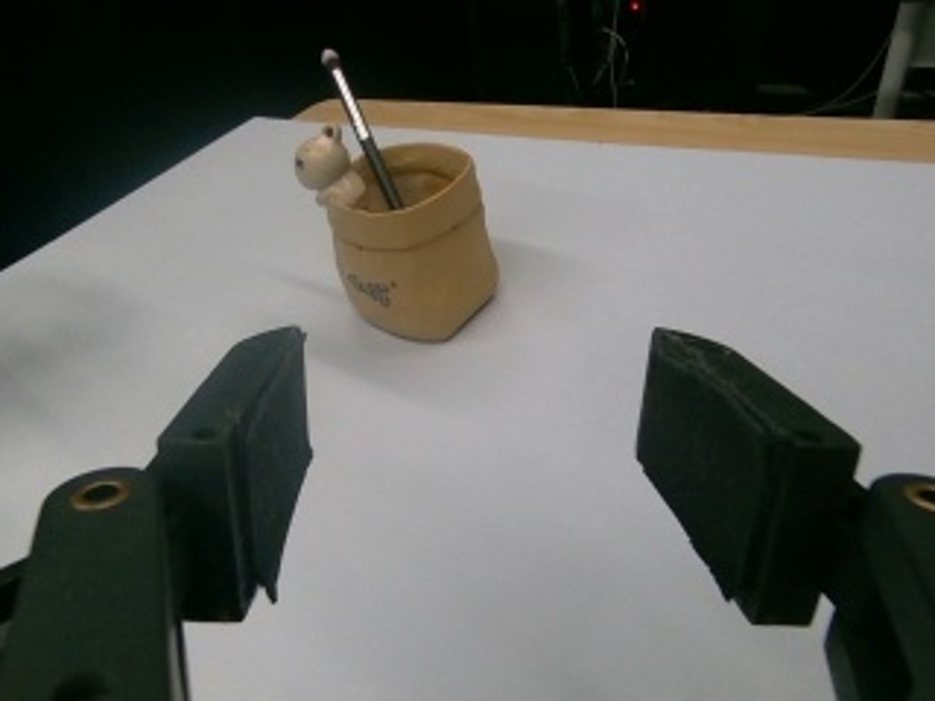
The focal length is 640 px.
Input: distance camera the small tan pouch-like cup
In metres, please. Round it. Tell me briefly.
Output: Its depth is about 0.29 m.
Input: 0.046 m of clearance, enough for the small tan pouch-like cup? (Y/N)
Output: N.
